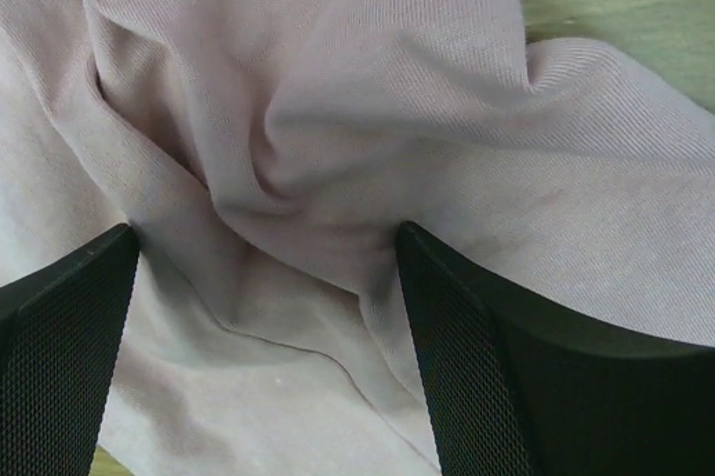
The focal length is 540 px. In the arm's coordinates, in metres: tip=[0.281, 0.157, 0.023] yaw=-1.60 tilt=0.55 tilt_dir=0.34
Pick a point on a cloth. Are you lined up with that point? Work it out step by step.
Cloth: at (289, 68)
Spot straight below the gripper: (263, 235)
Error right in the picture ≈ 0.007 m
Error up in the picture ≈ 0.045 m
Picture right, in the arm's axes = (cos(yaw), sin(yaw)) = (cos(-1.60), sin(-1.60)) = (-0.029, -1.000)
Picture up, in the arm's axes = (-sin(yaw), cos(yaw)) = (1.000, -0.029)
Move = error right * picture right + error up * picture up = 0.007 * (-0.029, -1.000) + 0.045 * (1.000, -0.029) = (0.045, -0.008) m
Goal = tip + move = (0.281, 0.157) + (0.045, -0.008) = (0.326, 0.149) m
Length of the move = sqrt(0.045^2 + (-0.008)^2) = 0.046 m
Lined up (within 0.02 m)? 0.046 >= 0.02, so no
